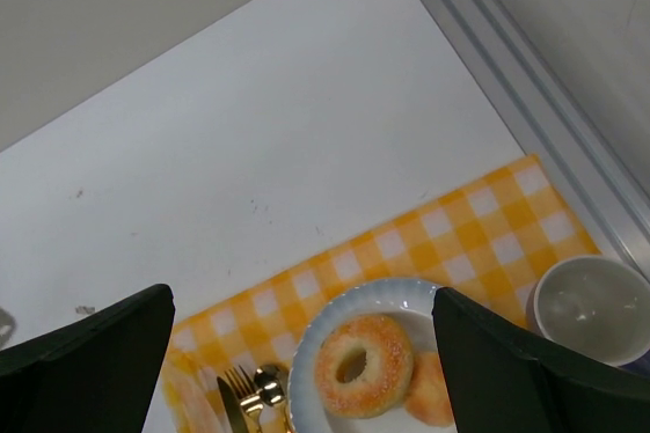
Query: To push the white cup off the farther of the photo's left and right edges, which side of it do I poke, left or right?
1) left
2) right
Result: 2) right
Query: If air were blown at the white cup from the outside inward toward the photo's middle, which way would the white cup be pushed, right or left?
1) left
2) right
Result: 1) left
